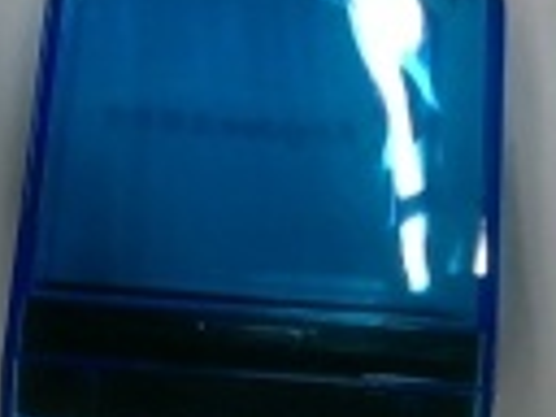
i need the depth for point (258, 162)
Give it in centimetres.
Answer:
Roughly 9.9 centimetres.
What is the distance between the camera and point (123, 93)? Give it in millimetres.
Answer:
Roughly 96 millimetres.
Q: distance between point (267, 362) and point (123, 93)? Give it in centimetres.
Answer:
Roughly 3.1 centimetres.
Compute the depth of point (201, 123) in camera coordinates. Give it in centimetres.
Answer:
Roughly 9.8 centimetres.
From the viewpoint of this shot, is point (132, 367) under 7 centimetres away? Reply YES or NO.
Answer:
NO.
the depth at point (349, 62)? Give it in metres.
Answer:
Roughly 0.100 metres.
